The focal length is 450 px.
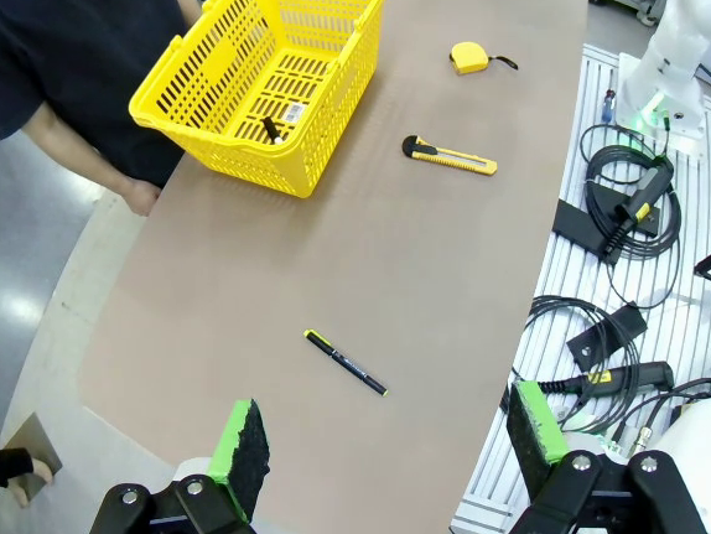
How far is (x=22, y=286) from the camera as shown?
67.51 inches

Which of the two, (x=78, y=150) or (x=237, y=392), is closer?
(x=237, y=392)

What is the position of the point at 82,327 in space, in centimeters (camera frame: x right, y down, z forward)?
(-112.0, 25.2, 159.5)

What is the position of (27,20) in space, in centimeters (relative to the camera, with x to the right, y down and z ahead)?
(-49.9, -37.2, 47.3)

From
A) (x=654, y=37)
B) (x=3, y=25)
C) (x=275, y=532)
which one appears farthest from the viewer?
(x=275, y=532)

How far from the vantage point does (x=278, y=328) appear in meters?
0.60

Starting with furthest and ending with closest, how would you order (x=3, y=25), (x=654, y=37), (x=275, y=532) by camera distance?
(x=275, y=532), (x=654, y=37), (x=3, y=25)

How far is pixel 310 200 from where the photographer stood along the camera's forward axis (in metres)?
0.65

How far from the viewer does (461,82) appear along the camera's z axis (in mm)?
695

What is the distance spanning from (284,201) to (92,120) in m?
0.42

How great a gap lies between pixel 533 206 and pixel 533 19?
16.62 inches

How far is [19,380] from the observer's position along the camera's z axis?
5.125 ft

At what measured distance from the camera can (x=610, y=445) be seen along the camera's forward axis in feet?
1.82

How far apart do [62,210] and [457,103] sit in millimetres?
1937

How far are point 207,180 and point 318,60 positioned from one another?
29.0 centimetres

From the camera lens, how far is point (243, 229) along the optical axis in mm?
650

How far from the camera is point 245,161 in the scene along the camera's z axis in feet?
1.76

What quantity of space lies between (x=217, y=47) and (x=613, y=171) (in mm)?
753

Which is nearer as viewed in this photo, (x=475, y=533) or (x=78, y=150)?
(x=475, y=533)

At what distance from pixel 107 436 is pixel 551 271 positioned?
1597 millimetres

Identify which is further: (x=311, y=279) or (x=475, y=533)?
(x=475, y=533)

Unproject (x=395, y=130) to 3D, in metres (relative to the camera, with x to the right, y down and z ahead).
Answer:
(0.063, -0.212, 0.676)

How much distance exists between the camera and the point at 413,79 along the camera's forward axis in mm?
707
